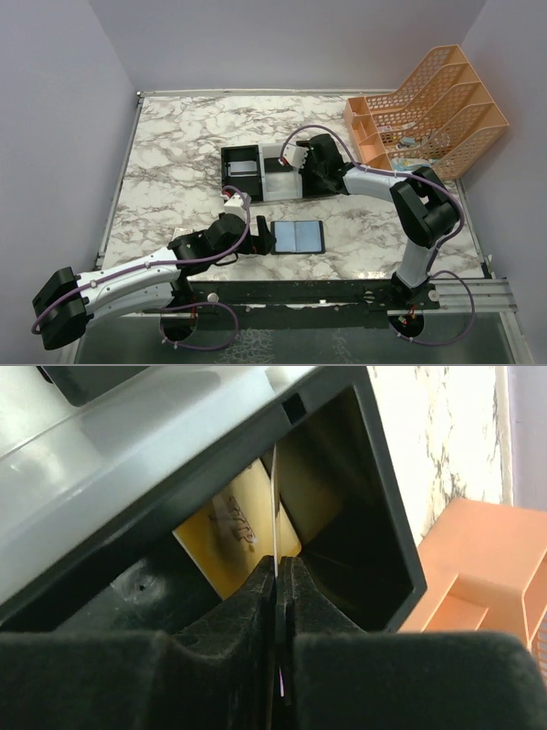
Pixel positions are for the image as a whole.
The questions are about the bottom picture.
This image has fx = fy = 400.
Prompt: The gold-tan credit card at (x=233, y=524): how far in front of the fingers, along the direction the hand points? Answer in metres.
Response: Approx. 0.028m.

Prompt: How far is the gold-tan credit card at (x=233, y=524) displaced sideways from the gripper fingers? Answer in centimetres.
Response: 2.2cm to the left.

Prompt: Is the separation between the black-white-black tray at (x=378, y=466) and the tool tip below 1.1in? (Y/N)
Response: N.

